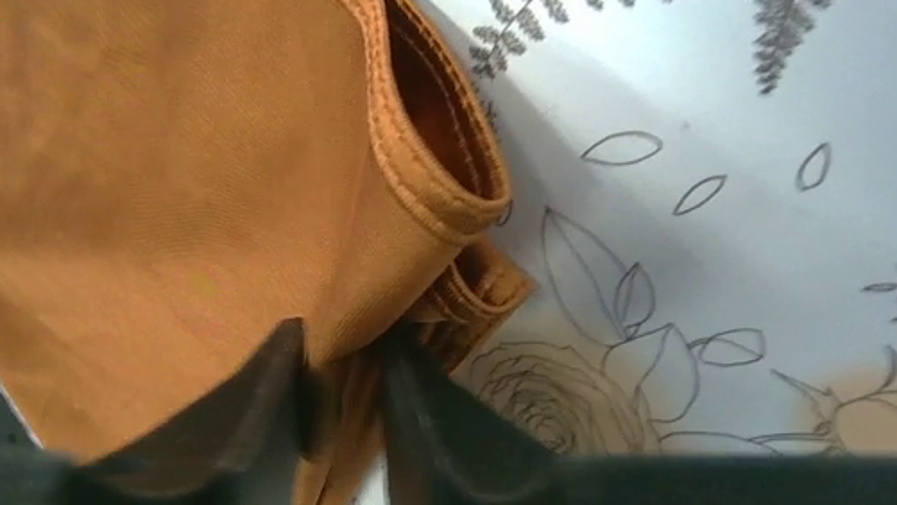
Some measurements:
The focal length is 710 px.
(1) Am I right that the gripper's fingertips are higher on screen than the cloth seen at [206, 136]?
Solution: no
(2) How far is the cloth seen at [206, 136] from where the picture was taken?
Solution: 7.0 in
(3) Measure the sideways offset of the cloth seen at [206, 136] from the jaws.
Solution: left 1.4 in
